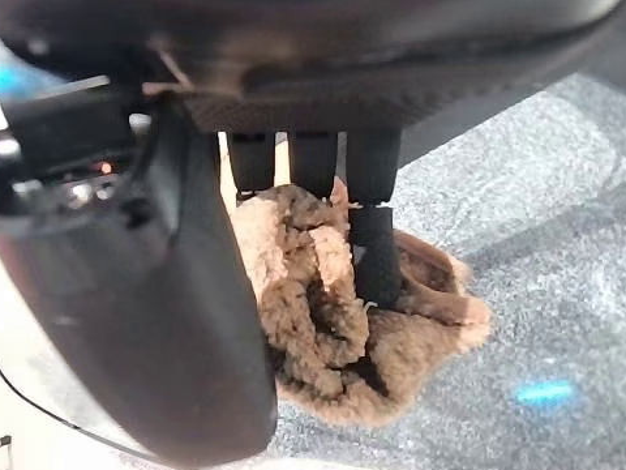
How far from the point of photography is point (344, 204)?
123 millimetres

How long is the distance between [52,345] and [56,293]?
0.014 meters

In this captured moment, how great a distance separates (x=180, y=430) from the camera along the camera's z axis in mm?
72

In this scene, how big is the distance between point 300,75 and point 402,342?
0.231ft

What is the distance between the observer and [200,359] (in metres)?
0.065

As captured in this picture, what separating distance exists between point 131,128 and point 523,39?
5.3 cm

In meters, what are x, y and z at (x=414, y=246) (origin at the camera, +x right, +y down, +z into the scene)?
(0.032, 0.004, 0.131)

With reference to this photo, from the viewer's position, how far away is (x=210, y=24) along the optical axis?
0.150 feet

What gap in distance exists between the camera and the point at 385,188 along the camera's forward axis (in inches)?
4.74

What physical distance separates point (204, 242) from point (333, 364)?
1.94 inches

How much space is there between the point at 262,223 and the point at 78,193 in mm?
57

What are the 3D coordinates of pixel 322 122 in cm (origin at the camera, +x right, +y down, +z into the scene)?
(0.2, -2.5, 8.6)

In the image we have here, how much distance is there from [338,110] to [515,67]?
1.30 inches

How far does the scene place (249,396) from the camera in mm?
77

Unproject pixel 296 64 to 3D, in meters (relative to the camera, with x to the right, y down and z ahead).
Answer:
(-0.002, -0.023, 0.053)

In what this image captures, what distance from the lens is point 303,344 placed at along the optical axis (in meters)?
0.090

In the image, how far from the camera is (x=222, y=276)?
0.209 feet

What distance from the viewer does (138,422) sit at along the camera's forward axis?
2.69 inches
